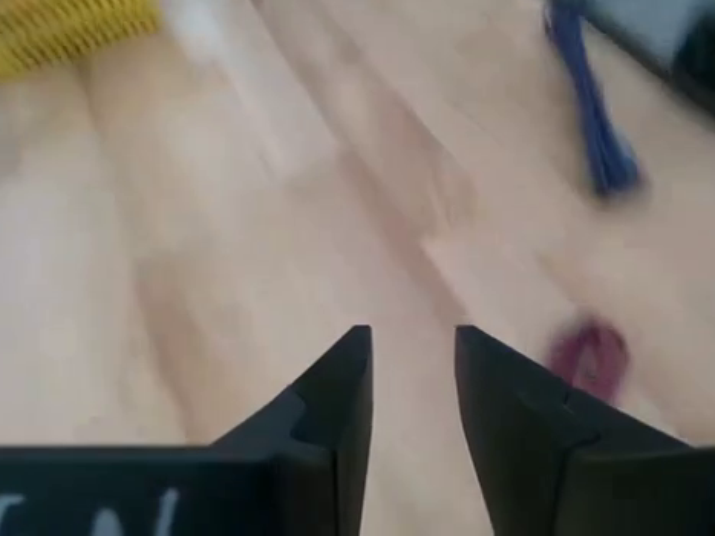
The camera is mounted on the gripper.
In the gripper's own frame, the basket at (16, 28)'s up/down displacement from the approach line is 0.092 m up.
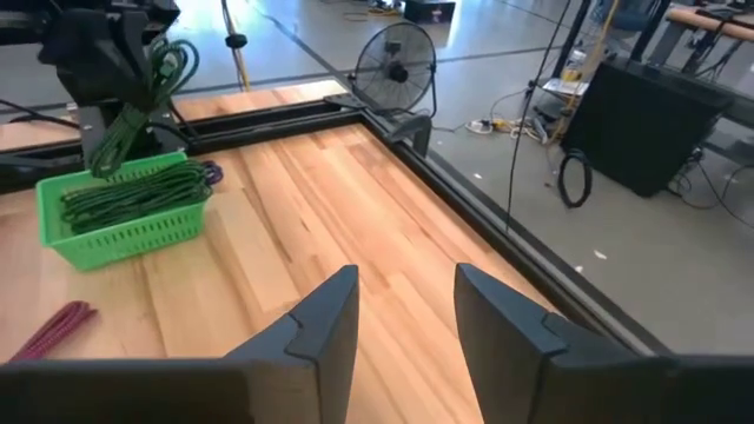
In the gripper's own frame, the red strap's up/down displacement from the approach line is 0.157 m down.
